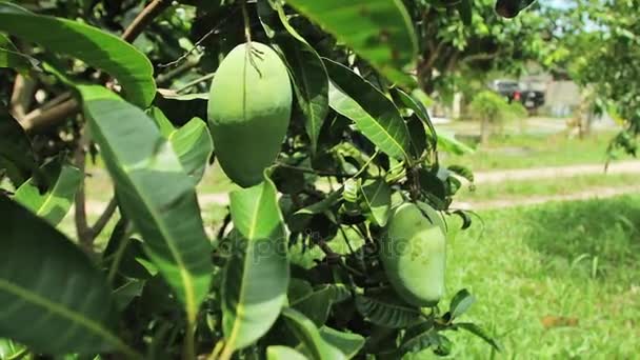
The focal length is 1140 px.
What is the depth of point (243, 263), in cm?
84.8
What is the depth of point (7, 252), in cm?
77.7
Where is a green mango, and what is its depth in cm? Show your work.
Location: (250, 112)
Edge pixels: (242, 186), (256, 42)
Apparent span = sqrt((256 - 242)^2 + (186 - 42)^2) = 145 px
Real span ≈ 12.0 cm
Depth = focal length * real span / apparent span = 1140 * 12.0 / 145 = 94.3 cm
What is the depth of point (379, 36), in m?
0.799
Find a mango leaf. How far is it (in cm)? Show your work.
Location: (152, 193)
Edge pixels: (95, 85), (202, 298)
Apparent span = sqrt((202 - 95)^2 + (298 - 85)^2) = 238 px
Real span ≈ 16.6 cm
Depth = focal length * real span / apparent span = 1140 * 16.6 / 238 = 79.5 cm
